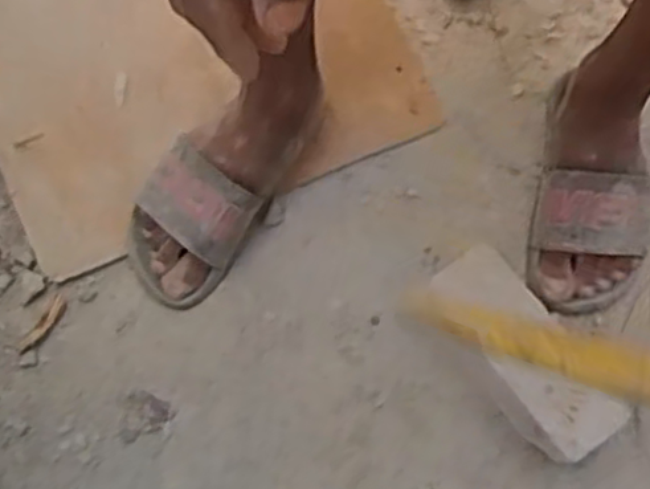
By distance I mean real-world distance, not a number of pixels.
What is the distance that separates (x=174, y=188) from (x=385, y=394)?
0.917 ft

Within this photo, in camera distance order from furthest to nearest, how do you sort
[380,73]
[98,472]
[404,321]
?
[380,73] → [404,321] → [98,472]

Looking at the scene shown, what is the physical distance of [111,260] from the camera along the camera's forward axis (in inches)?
33.93

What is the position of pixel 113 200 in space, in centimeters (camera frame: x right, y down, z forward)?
(-21.1, -4.4, 87.8)

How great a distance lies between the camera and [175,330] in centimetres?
84.4

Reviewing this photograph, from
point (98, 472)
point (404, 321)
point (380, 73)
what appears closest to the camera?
point (98, 472)

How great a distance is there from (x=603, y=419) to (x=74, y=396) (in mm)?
470

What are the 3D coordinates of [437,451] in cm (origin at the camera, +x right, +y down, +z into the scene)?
(10.4, 19.1, 82.5)

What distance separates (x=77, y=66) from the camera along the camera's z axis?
0.907m

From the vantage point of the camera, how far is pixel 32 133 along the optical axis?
2.878 ft

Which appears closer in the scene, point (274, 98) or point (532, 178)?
point (274, 98)

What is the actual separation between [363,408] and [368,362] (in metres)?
0.046

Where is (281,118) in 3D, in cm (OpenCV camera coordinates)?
(-4.1, -11.8, 84.1)

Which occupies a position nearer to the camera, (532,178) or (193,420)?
(193,420)

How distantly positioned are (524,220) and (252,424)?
34.6 cm

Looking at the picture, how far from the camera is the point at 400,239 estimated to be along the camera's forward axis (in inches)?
35.55

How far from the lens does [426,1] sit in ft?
3.388

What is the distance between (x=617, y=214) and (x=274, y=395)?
0.371 metres

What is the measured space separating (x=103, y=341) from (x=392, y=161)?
0.352m

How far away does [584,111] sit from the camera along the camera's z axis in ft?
2.852

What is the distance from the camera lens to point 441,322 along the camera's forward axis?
0.873 metres

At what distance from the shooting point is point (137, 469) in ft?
2.573

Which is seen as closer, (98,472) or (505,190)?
(98,472)
